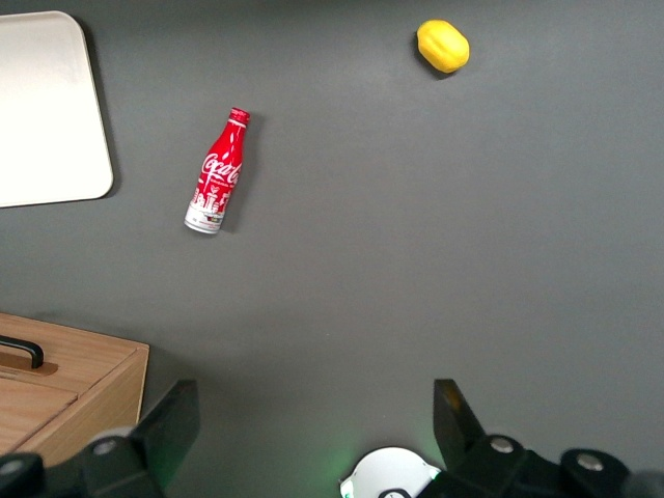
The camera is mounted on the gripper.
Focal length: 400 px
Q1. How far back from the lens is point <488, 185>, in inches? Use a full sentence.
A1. Point <488, 185> appears at a camera distance of 24.9 inches.

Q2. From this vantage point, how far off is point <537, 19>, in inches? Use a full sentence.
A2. The distance between the lens and point <537, 19> is 22.9 inches.

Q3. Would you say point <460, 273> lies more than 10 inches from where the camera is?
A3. yes

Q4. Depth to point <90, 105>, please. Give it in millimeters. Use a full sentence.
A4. The distance from the camera to point <90, 105> is 604 millimeters.

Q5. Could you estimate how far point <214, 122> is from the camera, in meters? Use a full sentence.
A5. The distance between the lens and point <214, 122> is 0.609 meters.

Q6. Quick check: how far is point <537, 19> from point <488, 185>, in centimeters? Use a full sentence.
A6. The straight-line distance between point <537, 19> and point <488, 185> is 24.9 centimeters.

